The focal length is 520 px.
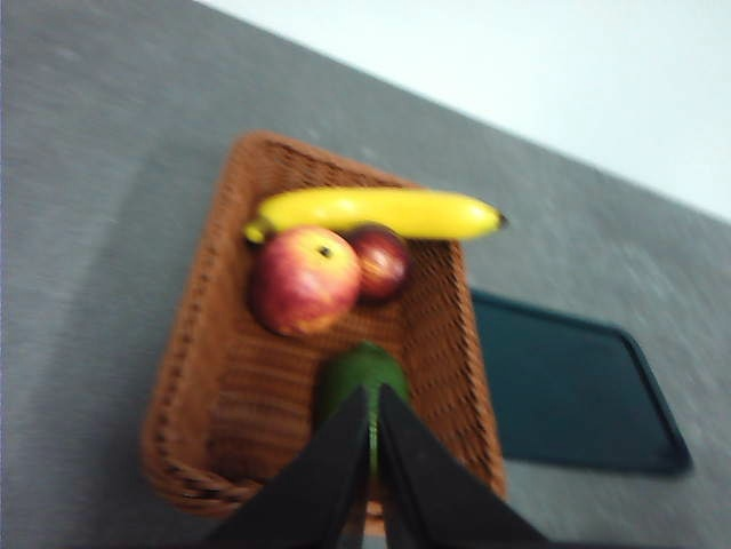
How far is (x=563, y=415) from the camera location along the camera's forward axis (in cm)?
44.5

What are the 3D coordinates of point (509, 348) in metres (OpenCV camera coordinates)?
(0.124, 0.067, 0.473)

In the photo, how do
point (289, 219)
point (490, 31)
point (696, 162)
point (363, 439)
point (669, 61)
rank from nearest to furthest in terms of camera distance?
point (363, 439) → point (289, 219) → point (490, 31) → point (669, 61) → point (696, 162)

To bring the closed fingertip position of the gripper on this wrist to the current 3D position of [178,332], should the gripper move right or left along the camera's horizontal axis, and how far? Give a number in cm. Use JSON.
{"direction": "left", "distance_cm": 10.3}

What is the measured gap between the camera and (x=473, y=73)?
733 mm

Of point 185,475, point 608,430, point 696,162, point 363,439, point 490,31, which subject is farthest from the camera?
point 696,162

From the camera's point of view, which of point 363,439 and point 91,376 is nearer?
point 363,439

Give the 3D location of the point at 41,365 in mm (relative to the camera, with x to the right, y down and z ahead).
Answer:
(-185, 50, 290)

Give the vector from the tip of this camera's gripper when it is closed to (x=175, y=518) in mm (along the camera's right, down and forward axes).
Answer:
(-104, 97, 148)

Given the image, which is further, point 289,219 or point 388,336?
point 388,336

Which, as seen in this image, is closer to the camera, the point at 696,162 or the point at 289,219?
the point at 289,219

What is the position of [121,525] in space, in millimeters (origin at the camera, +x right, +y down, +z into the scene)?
(-126, 125, 259)

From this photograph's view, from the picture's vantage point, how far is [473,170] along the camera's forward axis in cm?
66.5

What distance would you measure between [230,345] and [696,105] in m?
0.800

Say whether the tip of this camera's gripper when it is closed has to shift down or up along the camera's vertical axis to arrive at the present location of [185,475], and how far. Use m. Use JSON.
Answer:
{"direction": "down", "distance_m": 0.057}

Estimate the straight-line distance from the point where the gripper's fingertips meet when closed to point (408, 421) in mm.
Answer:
23

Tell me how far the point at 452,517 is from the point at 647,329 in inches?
24.01

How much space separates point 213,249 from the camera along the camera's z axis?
0.317m

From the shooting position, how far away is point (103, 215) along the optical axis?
37.2 cm

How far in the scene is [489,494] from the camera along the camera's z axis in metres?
0.077

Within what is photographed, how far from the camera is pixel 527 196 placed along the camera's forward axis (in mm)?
684

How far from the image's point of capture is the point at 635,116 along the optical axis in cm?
79.9

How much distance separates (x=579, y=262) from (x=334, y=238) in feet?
1.312

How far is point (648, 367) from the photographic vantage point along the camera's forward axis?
540mm

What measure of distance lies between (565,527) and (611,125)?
64.3cm

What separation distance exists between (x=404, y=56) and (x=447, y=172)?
192mm

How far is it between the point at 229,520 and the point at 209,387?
0.247 metres
